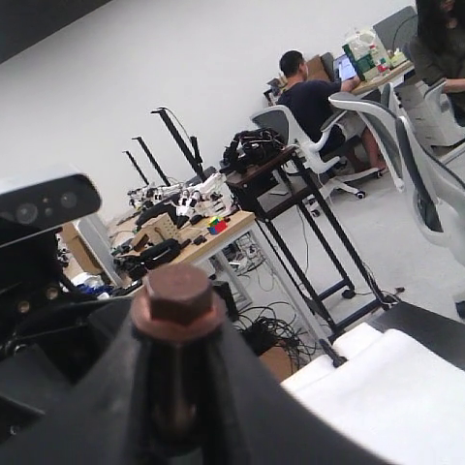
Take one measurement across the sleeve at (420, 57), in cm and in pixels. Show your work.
Physical size: about 25.9 cm
Endpoints: (412, 42), (435, 82)
Size in the image = sqrt((435 - 412)^2 + (82 - 42)^2) = 46 px
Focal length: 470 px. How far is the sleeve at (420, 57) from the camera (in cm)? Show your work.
Depth = focal length * physical size / size in the image = 470 * 25.9 / 46 = 264.6 cm
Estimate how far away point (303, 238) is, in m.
3.408
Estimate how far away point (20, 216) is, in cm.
19.5
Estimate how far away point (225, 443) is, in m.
0.076
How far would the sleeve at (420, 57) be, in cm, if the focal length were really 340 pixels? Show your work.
Depth = focal length * physical size / size in the image = 340 * 25.9 / 46 = 191.4 cm
